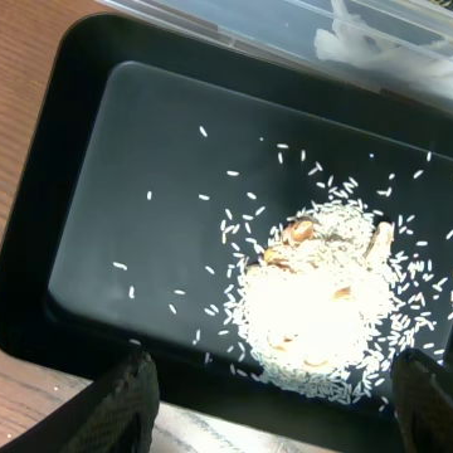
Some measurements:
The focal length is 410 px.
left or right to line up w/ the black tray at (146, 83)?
left

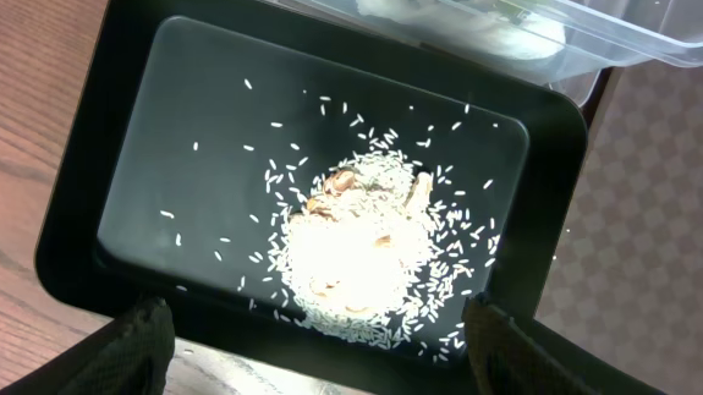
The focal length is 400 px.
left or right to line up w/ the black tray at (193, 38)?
left

